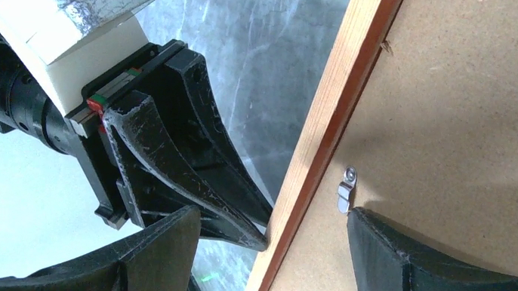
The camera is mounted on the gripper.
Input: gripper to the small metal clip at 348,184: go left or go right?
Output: Right.
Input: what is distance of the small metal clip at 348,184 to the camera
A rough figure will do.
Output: Somewhere near 15 cm.
